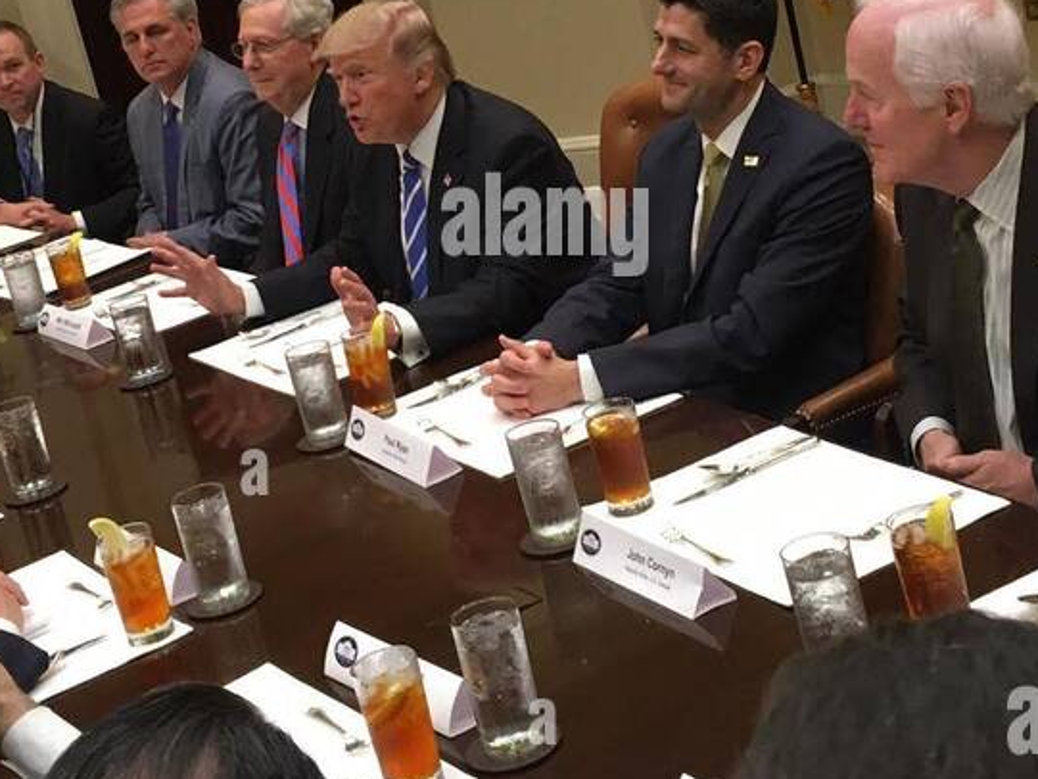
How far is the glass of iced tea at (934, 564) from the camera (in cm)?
224.2
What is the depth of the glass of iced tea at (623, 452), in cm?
265.8
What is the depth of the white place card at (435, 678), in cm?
226.4
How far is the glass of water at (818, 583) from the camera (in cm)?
218.0
